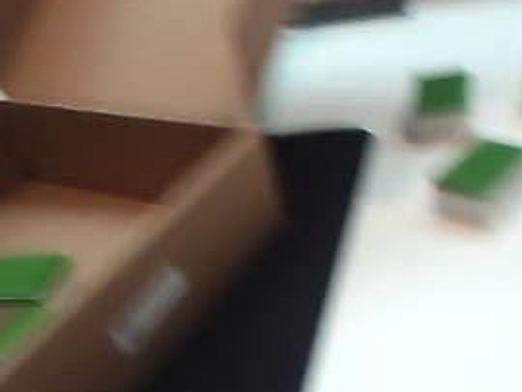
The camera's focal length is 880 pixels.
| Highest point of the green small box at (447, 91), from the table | 2.0 cm |
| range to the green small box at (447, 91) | 49.8 cm |
